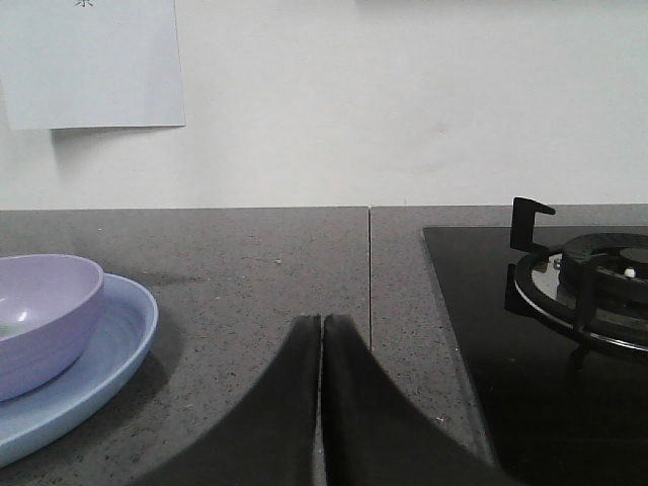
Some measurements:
- Estimate how far from the lens point (623, 251) is. (in cm)
- Looks like 42.7 centimetres.
- Between point (610, 409) and point (395, 48), what's the distance, in cm?
- 48.3 centimetres or so.
- point (166, 332) or point (342, 67) nearer to camera
- It's point (166, 332).
- What's the distance from my viewpoint to point (610, 409), in cm?
- About 27.4 centimetres.
- Give the depth of point (395, 48) relative to the camera. (in cm)
- The camera is 62.6 centimetres from point (395, 48).
- Guess how far point (336, 144) is from the lens. (in cm)
- Point (336, 144) sits about 67.0 centimetres away.
